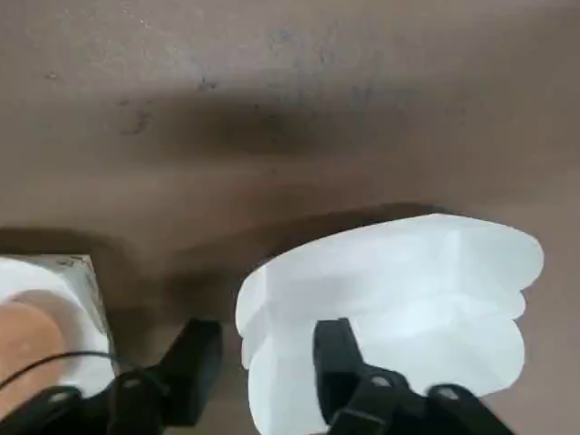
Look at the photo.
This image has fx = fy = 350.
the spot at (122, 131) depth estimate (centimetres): 16
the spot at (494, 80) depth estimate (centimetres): 18
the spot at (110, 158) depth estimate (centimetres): 16
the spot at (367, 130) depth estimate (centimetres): 17
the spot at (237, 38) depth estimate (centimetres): 15
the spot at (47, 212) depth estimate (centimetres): 16
